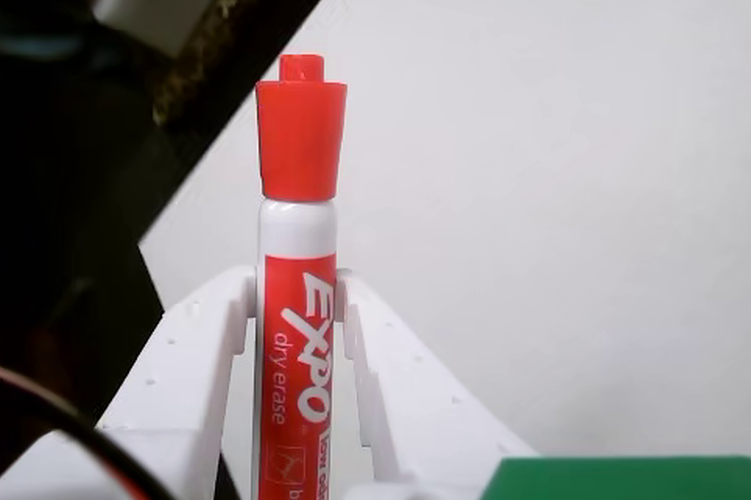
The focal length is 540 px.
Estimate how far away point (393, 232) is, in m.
0.313
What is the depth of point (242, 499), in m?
0.367
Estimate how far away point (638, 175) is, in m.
0.235
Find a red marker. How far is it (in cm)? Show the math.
Location: (287, 376)
Endpoints: (257, 296), (331, 297)
Size in the image = √((331 − 257)² + (297 − 296)²) = 74 px
Physical size ≈ 1.8 cm
Depth = focal length × physical size / size in the image = 540 × 1.8 / 74 = 13.1 cm
